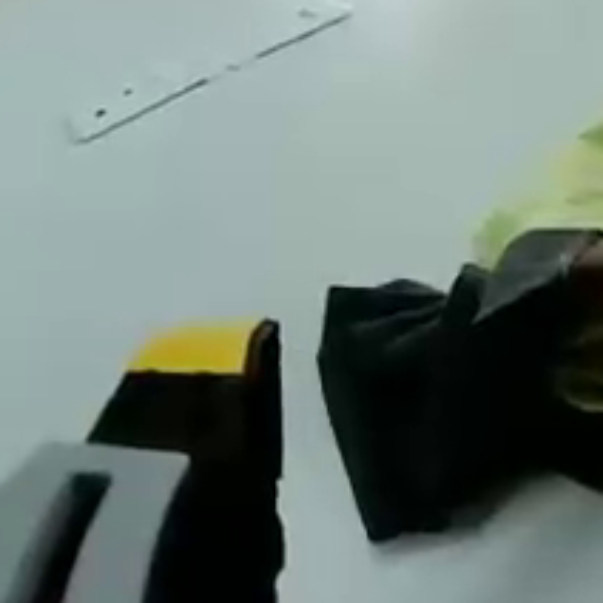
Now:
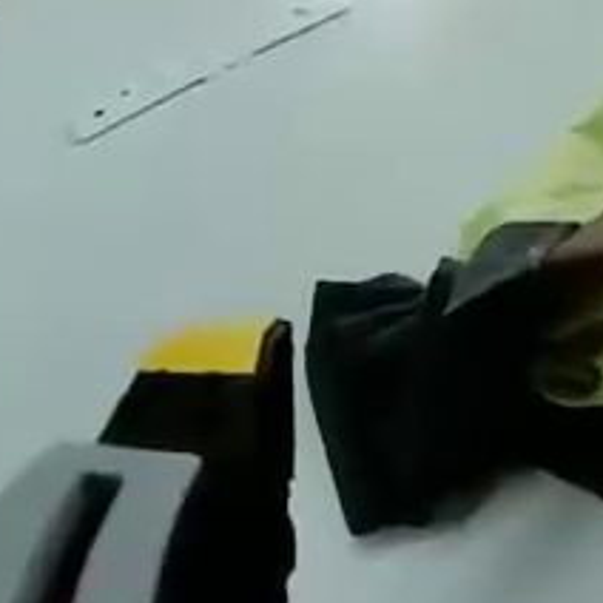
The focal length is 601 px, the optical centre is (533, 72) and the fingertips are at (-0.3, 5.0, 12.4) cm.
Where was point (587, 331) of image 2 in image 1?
out of view
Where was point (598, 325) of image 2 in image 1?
out of view
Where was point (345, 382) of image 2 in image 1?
[362, 388]
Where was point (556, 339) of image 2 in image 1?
[578, 346]
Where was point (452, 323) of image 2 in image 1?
[482, 330]
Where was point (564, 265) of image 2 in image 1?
[593, 272]
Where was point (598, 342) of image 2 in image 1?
out of view
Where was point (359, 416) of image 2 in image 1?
[380, 423]
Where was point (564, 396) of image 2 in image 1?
[587, 401]
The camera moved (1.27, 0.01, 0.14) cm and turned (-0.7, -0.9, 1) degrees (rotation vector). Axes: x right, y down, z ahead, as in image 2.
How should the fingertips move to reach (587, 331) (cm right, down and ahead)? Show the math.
Same point in image 1: out of view, so can't triangulate
Depth ≈ 19.5 cm
Right of the camera ≈ 1.9 cm
Down from the camera ≈ 9.0 cm
Offset = (right, down, depth) − fingertips = (1.9, 9.0, 19.5) − (-0.3, 5.0, 12.4) = (2.2, 4.0, 7.1) cm
Would the fingertips close on that exact spot? no
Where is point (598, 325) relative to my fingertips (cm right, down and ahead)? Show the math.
Same point in image 1: out of view, so can't triangulate
Depth ≈ 19.6 cm
Right of the camera ≈ 2.3 cm
Down from the camera ≈ 8.9 cm
Offset = (right, down, depth) − fingertips = (2.3, 8.9, 19.6) − (-0.3, 5.0, 12.4) = (2.6, 3.9, 7.2) cm
Would the fingertips close on that exact spot? no
